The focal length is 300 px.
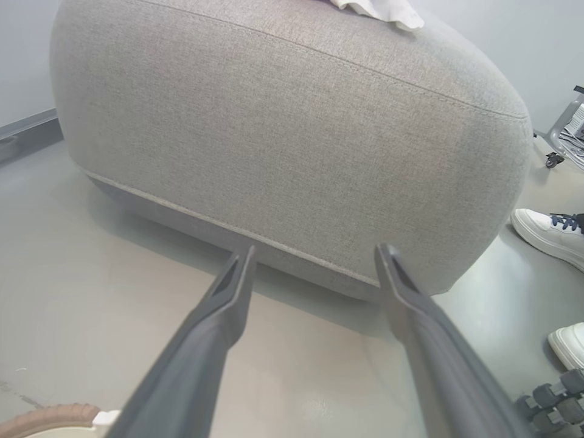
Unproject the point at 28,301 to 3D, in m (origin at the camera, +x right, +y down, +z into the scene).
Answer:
(-0.340, 0.107, 0.399)

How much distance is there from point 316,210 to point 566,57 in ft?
4.654

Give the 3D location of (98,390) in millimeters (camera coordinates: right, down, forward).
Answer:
(-214, 190, 333)

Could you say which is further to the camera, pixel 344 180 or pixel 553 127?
pixel 553 127

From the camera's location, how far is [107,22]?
31.1cm

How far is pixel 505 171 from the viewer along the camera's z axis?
0.258 m

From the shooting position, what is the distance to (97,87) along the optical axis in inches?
13.32

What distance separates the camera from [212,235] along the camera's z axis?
414mm

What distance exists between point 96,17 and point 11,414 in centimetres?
41.3

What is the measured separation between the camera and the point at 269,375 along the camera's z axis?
37.2cm

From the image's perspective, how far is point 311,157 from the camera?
0.292 m

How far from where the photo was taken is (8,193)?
0.542 metres

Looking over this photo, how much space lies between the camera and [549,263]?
639 millimetres

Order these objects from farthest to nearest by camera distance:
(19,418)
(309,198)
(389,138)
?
1. (309,198)
2. (389,138)
3. (19,418)

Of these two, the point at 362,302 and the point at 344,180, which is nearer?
the point at 344,180

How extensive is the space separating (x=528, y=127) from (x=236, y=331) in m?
0.331

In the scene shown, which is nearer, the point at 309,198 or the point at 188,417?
the point at 188,417

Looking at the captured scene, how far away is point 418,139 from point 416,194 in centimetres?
5.1

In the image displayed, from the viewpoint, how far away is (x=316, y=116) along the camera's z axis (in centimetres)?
27.4

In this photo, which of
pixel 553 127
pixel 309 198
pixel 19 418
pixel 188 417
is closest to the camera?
pixel 188 417

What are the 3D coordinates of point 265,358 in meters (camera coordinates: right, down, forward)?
(-0.034, 0.184, 0.387)

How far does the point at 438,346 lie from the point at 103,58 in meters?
0.394

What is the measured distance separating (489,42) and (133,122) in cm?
139.5
